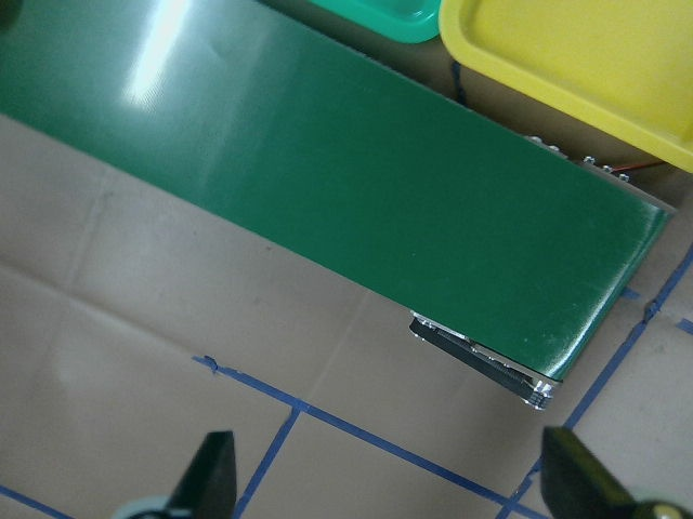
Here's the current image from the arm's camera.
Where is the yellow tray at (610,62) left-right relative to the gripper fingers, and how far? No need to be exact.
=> Close to 19 cm to the right.
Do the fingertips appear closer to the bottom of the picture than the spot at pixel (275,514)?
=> No.
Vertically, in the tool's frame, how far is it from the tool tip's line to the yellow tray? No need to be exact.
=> Around 19 cm up, I think.
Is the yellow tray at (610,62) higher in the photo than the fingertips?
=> Yes.
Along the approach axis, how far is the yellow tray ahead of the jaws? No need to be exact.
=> Looks like 25 cm.
